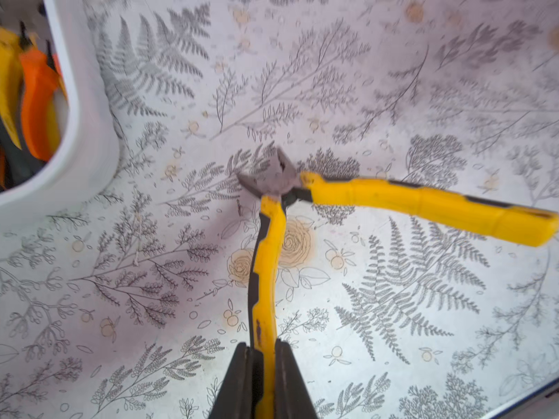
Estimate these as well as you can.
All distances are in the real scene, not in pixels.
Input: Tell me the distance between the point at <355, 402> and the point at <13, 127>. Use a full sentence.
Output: The estimated distance from the point at <13, 127> to the point at <355, 402> is 0.307 m.
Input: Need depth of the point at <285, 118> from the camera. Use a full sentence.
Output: The distance between the lens and the point at <285, 118> is 0.197 m.
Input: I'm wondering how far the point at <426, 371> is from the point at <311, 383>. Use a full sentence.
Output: Measured point to point, the point at <311, 383> and the point at <426, 371> are 0.088 m apart.
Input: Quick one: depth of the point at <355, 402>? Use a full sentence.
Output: Looking through the camera, the point at <355, 402> is about 0.174 m away.
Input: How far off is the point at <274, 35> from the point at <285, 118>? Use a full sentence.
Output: The distance separating the point at <285, 118> and the point at <274, 35> is roughly 0.070 m.
